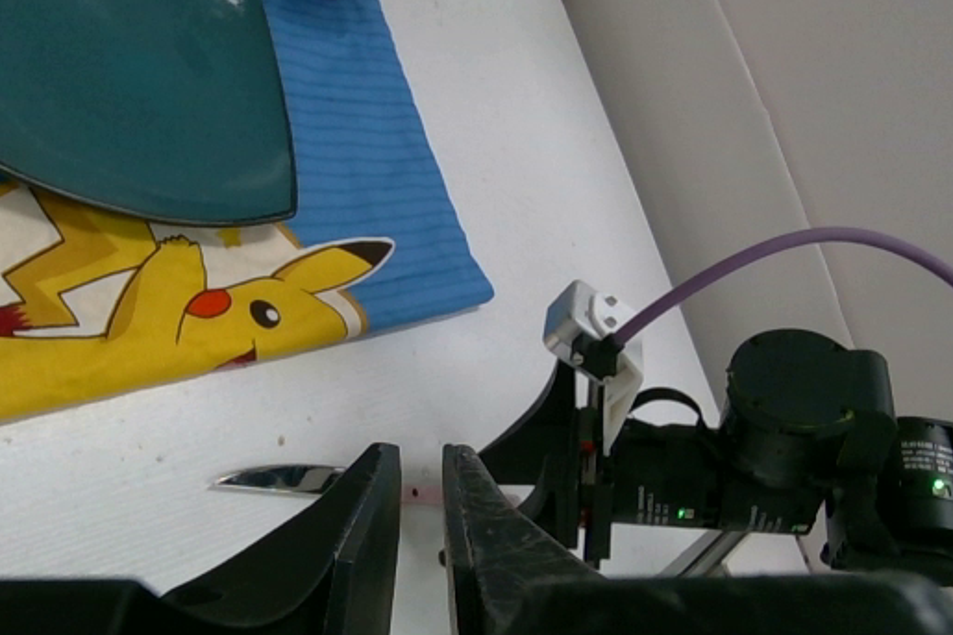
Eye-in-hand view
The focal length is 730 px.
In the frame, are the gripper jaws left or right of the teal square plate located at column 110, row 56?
Right.
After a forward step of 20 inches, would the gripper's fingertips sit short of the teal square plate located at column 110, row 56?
No.
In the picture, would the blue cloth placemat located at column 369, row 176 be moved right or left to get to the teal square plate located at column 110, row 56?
Left.
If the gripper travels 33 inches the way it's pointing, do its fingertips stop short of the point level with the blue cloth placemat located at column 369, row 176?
No.
